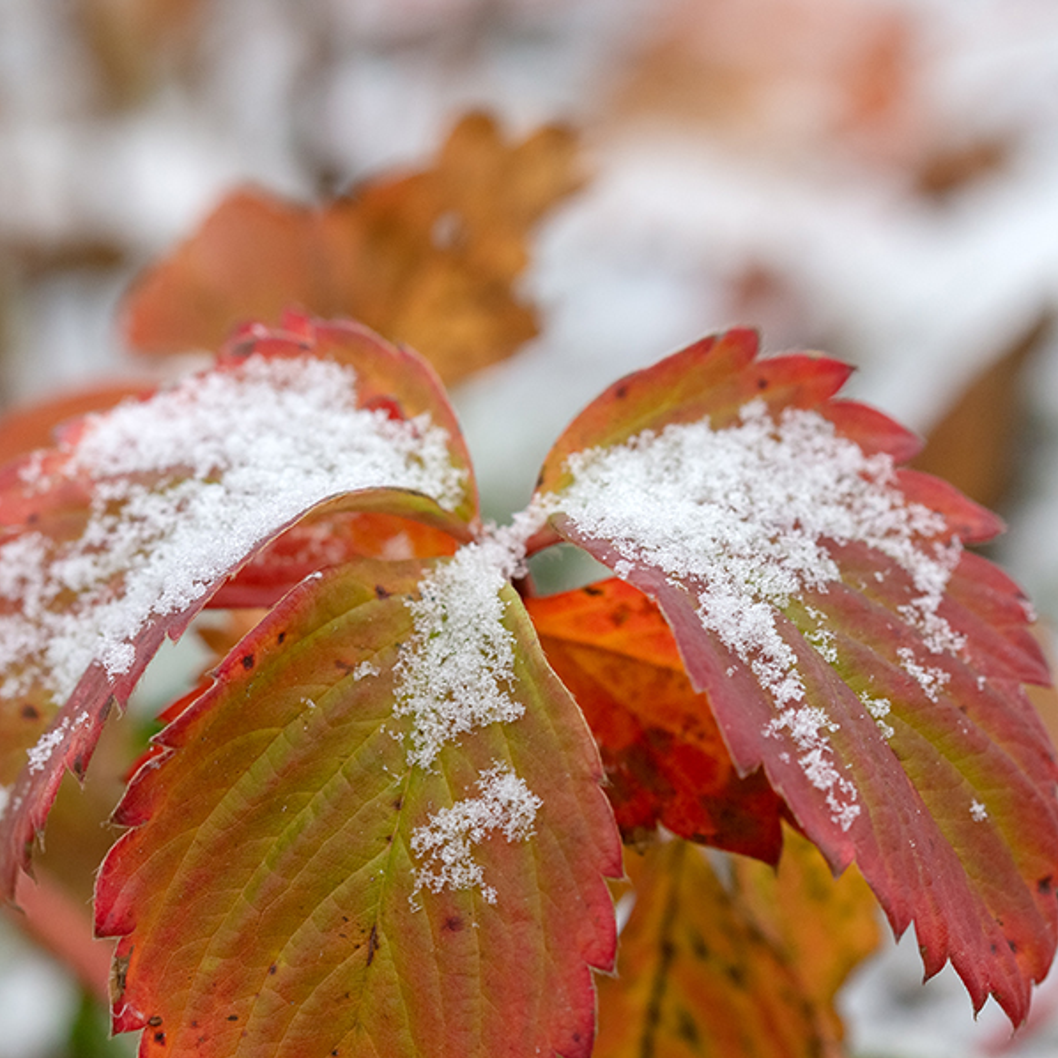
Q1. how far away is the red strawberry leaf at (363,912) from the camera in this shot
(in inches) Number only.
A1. 4.2

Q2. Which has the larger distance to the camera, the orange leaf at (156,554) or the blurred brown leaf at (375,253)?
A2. blurred brown leaf

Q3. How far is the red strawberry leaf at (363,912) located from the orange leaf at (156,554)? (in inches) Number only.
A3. 1.0

